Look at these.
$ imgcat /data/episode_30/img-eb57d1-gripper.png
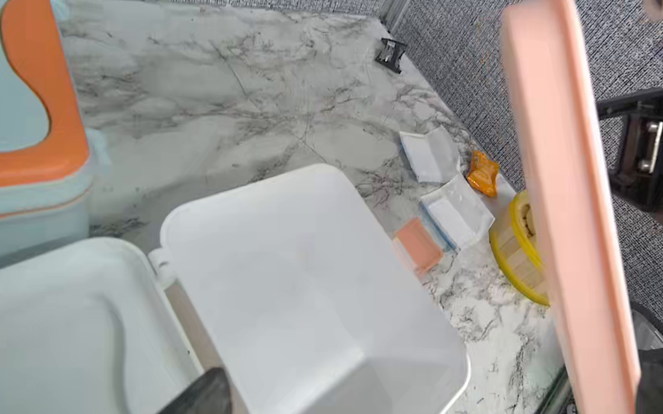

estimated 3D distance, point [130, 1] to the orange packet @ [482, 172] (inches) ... 22.2
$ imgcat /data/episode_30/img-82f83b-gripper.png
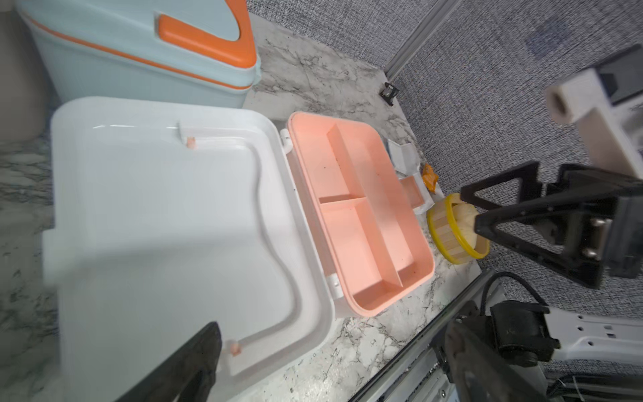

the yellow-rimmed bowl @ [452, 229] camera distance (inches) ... 20.2
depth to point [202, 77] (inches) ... 7.8
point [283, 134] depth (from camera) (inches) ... 9.3
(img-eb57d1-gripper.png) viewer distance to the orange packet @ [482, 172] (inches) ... 26.0
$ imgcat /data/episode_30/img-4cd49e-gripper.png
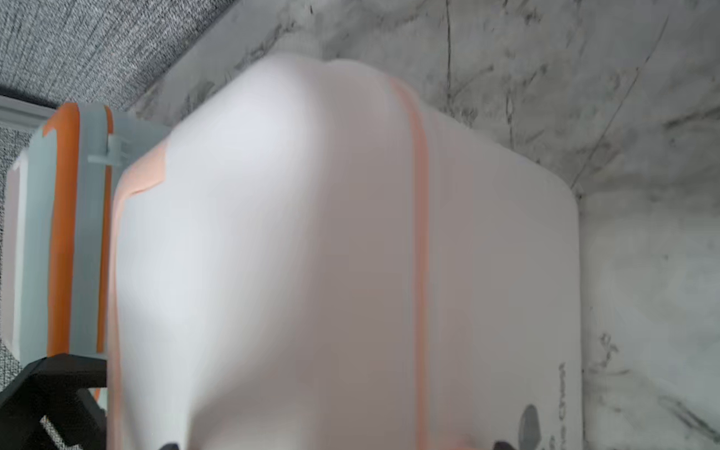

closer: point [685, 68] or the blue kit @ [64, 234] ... point [685, 68]
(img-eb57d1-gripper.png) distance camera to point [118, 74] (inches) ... 20.0
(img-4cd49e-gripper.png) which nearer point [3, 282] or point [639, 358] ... point [639, 358]
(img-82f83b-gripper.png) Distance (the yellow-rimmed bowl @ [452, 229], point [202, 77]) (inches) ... 20.8
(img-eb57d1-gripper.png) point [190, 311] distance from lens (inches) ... 10.8
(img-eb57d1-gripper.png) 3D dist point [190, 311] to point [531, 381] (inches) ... 16.5
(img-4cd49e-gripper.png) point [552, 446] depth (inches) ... 5.3
